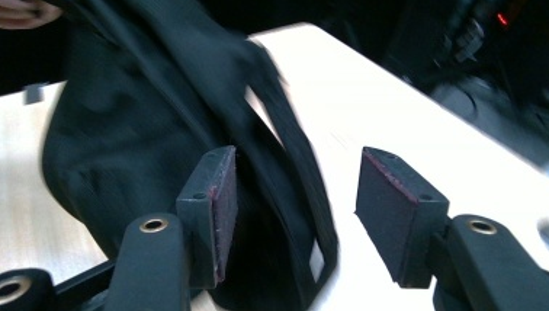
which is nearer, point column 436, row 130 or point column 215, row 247 Point column 215, row 247
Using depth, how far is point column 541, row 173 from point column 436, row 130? 135 mm
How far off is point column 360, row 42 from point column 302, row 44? 998 mm
